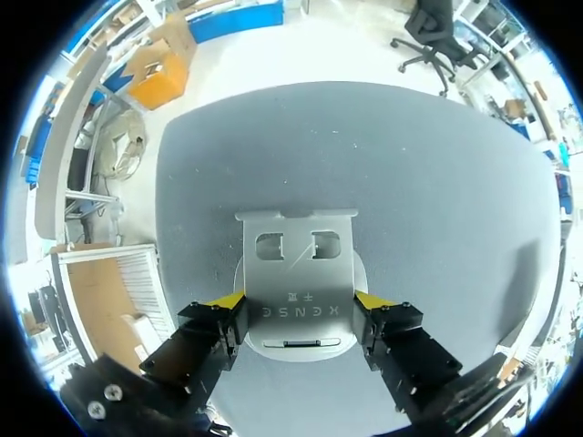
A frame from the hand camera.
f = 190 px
Estimate how far from the lens the spot at (357, 274) is. [cm] No need to be exact. Digits only.
12

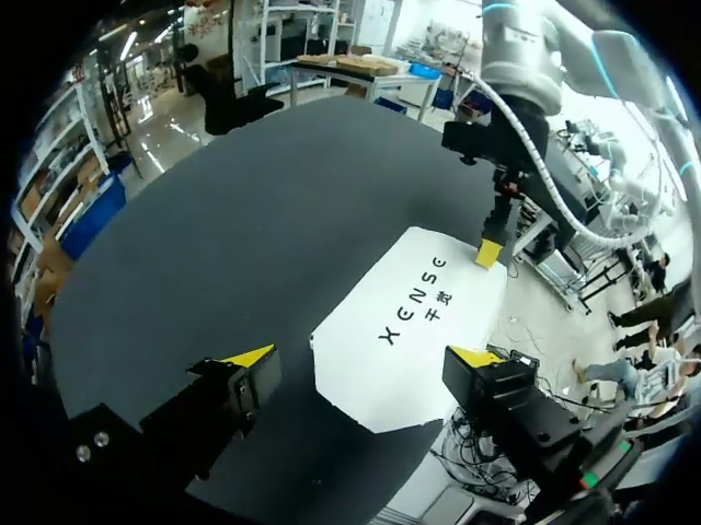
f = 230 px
Estimate how far from the lens the box @ (412, 317) is. [cm] No need to be exact. Digits only.
26

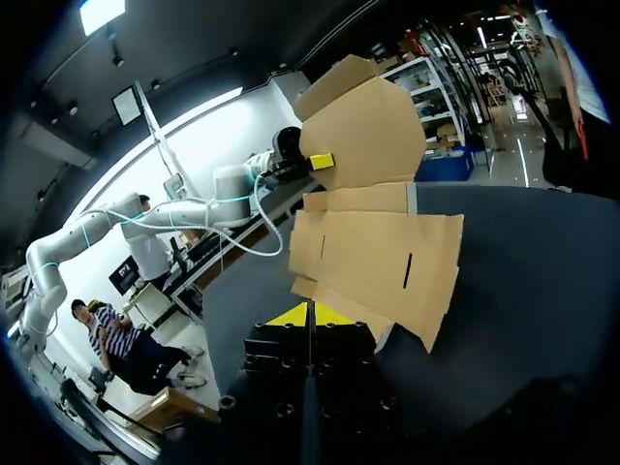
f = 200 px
Estimate how far from the lens the box @ (373, 257) is. [cm] No need to be exact. Digits only.
27

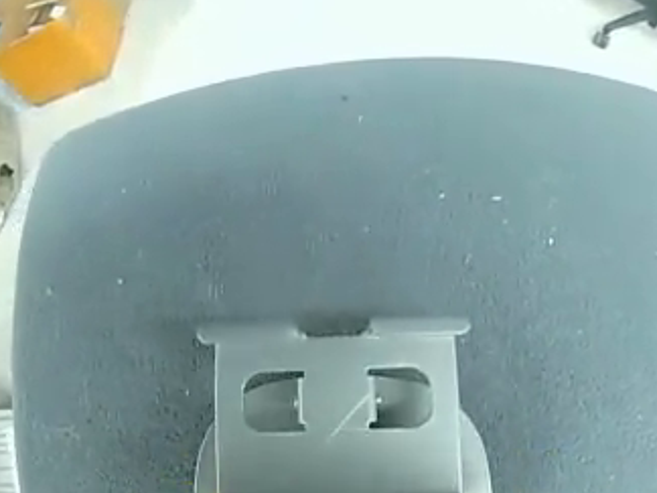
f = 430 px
Estimate how far from the lens the spot at (232, 443) is. [cm] No need to be exact. Digits only.
10

